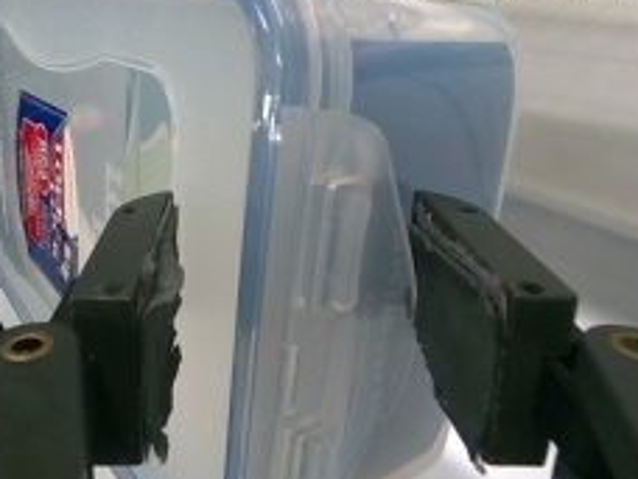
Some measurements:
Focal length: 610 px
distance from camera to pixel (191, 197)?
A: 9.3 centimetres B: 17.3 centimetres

A

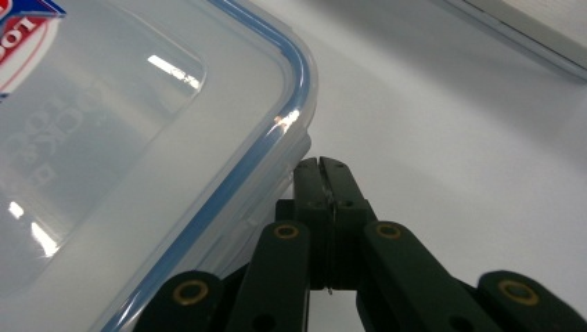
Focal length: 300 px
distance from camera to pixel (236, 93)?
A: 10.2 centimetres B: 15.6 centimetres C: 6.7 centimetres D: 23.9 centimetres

B

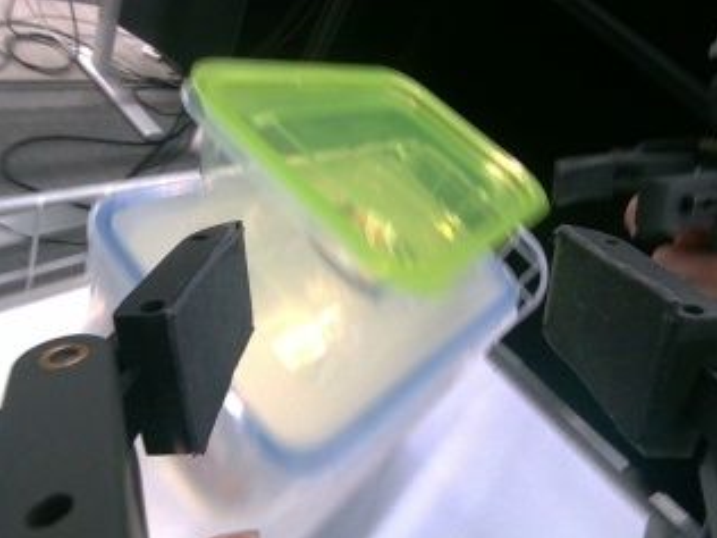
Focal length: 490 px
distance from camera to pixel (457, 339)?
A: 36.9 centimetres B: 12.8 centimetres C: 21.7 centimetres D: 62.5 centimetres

C

